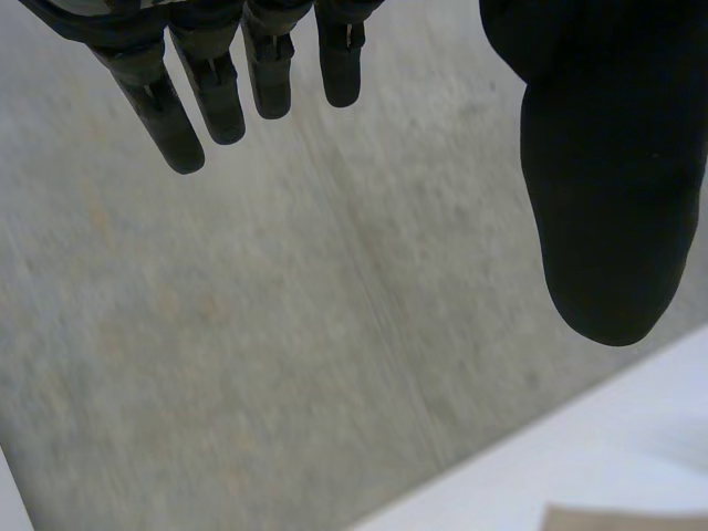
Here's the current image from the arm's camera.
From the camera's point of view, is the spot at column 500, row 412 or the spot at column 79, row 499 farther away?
the spot at column 500, row 412
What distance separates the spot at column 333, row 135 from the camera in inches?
28.8 in
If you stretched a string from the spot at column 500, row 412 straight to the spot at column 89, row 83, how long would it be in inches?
33.5 in
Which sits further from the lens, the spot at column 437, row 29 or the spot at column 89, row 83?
the spot at column 437, row 29
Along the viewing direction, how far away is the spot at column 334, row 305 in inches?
27.9 in
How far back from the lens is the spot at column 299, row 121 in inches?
28.3 in
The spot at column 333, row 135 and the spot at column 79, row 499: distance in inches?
26.2 in
